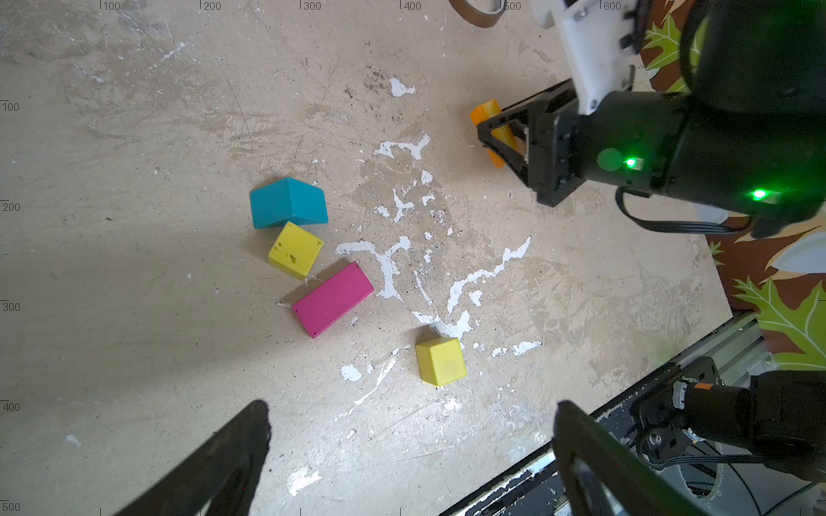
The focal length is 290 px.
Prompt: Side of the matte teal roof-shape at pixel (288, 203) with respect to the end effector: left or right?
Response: left

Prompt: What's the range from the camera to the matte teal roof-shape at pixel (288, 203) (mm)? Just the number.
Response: 219

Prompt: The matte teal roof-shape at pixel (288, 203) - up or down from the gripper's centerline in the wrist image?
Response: up

